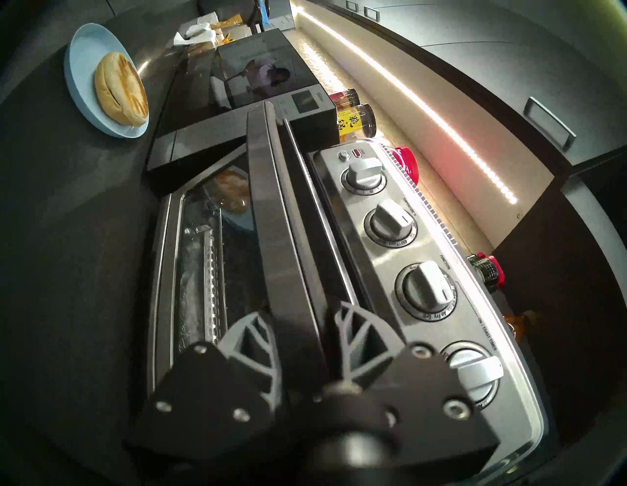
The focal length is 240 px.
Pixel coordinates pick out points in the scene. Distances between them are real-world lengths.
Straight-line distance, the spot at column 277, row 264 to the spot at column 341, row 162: 208 mm.
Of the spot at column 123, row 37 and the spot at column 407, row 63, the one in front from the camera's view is the spot at column 123, row 37.
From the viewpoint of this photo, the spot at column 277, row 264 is 117 mm away.
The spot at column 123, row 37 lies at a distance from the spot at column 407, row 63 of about 699 mm.
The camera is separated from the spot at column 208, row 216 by 277 mm.
